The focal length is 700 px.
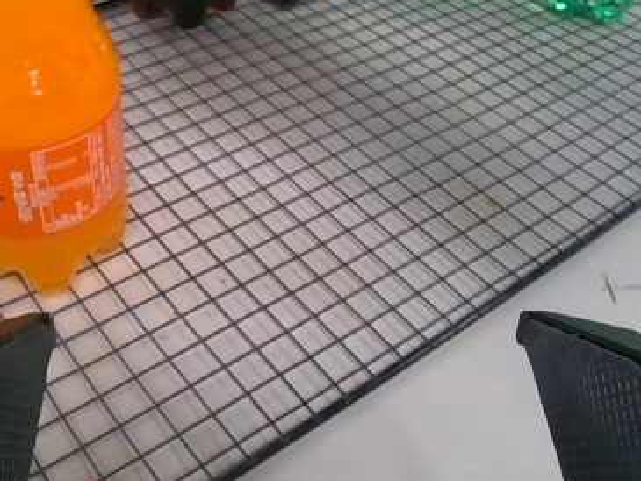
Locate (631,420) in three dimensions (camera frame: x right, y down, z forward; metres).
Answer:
(0.035, 0.020, 0.083)

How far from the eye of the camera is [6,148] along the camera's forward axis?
0.184 meters

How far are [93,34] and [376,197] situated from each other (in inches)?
5.43

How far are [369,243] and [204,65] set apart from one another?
13.4cm

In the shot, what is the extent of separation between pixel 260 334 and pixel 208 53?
173mm

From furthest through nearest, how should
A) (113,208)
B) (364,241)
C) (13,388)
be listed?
1. (364,241)
2. (113,208)
3. (13,388)

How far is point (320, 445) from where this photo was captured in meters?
0.210

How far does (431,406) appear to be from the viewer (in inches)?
8.86

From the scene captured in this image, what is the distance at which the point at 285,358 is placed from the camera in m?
0.231

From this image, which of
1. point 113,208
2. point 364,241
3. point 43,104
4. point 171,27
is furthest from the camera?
point 171,27

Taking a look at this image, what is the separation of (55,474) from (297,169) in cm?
16.0

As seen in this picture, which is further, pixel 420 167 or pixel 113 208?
pixel 420 167

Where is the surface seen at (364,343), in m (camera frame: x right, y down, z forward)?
(0.014, 0.035, 0.240)

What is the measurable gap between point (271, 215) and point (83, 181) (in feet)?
0.293

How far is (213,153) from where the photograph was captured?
298 millimetres

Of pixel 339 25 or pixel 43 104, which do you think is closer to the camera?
pixel 43 104

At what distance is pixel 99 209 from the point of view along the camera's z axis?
21.9cm

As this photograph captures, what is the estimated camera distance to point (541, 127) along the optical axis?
0.343 m

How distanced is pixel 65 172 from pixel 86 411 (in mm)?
74

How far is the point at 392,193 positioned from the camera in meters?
0.295

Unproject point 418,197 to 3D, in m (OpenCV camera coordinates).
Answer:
(0.039, -0.018, 0.295)

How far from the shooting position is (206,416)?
210 mm

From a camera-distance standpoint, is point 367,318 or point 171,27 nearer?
point 367,318
